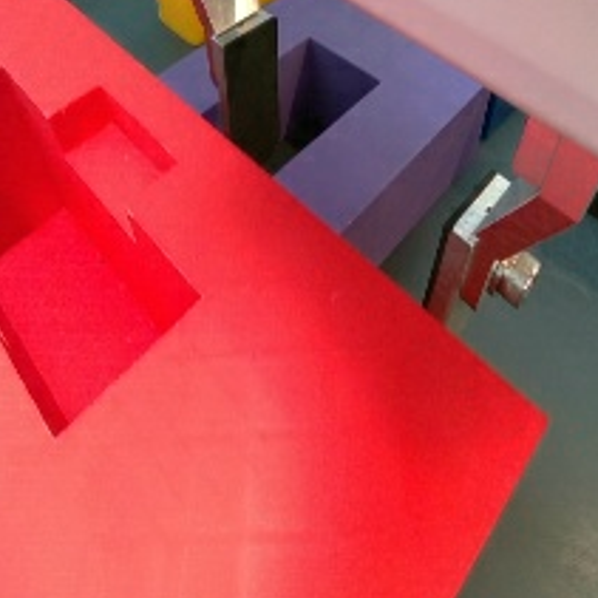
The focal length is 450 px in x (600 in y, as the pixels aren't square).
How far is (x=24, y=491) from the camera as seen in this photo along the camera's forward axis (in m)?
0.07

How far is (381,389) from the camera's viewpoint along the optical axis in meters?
0.08

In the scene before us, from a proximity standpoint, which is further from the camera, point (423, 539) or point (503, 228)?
point (503, 228)

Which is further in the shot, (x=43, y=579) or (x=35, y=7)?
(x=35, y=7)

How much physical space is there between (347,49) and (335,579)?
16.3 centimetres

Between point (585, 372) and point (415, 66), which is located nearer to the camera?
point (585, 372)

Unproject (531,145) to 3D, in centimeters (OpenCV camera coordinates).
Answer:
(4.3, -2.1, 8.3)

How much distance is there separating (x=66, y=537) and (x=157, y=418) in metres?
0.02

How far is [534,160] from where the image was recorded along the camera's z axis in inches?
3.27

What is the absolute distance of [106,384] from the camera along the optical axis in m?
0.14

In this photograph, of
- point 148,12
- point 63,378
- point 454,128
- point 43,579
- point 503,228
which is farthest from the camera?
point 148,12

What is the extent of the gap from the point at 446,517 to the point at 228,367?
4.4 cm

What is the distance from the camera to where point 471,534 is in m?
0.07

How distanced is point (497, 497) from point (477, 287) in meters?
0.04

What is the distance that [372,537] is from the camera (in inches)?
2.71

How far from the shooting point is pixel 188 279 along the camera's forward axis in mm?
96

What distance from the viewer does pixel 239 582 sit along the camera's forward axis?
0.07m

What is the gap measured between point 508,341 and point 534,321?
12 mm

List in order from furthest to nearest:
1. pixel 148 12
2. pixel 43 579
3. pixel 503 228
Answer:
pixel 148 12, pixel 503 228, pixel 43 579

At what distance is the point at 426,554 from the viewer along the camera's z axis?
0.220ft

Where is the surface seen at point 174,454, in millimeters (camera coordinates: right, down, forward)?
(-22, 20, 77)

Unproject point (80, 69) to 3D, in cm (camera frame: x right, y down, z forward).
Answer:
(-6.7, -5.3, 13.9)

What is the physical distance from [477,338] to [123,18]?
245 millimetres
